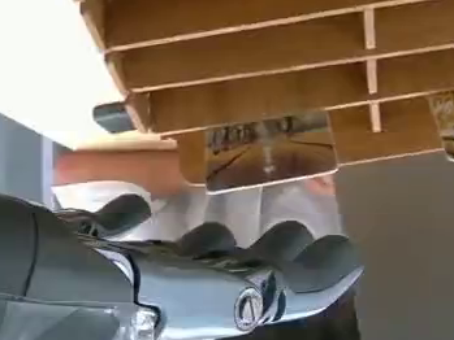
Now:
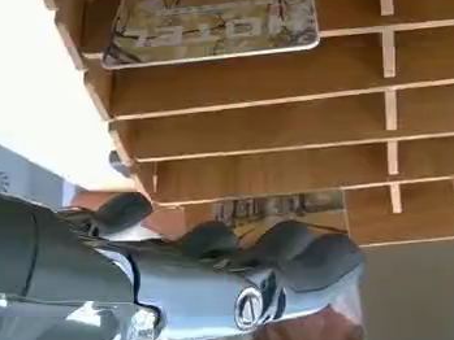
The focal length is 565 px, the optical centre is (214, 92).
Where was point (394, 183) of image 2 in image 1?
[374, 102]
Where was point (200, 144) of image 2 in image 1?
[192, 71]
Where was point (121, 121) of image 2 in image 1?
[117, 51]
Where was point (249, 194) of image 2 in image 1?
[239, 119]
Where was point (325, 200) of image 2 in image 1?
[311, 120]
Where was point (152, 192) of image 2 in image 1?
[148, 123]
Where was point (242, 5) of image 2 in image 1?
out of view
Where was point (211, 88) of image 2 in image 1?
[201, 16]
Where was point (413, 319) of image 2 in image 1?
[391, 240]
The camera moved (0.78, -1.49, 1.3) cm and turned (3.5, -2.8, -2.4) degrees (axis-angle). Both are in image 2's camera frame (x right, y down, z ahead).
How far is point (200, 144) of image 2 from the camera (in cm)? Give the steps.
Match in image 1: (192, 71)
Lens distortion: small
Without the rotation = (192, 71) rotated by (-3.5, 2.8, 2.4) degrees = (220, 105)
Shift in y = 105 - 144 = -39 px
Pixels from centre = 105 - 92 = 13 px
Depth = (focal length · move down - pixels from centre · move ahead) / shift = (565 · (-1.49) - 13 · 1.3) / (-39) = (-841.85 - 16.9) / (-39) = -858.75 / (-39) = 22.0 cm
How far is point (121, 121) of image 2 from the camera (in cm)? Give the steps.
Match in image 1: (117, 51)
Lens distortion: small
Without the rotation = (117, 51) rotated by (-3.5, 2.8, 2.4) degrees = (146, 82)
Shift in y = 82 - 121 = -39 px
Pixels from centre = 82 - 92 = -10 px
Depth = (focal length · move down - pixels from centre · move ahead) / shift = (565 · (-1.49) - (-10) · 1.3) / (-39) = (-841.85 - (-13)) / (-39) = -828.85 / (-39) = 21.3 cm
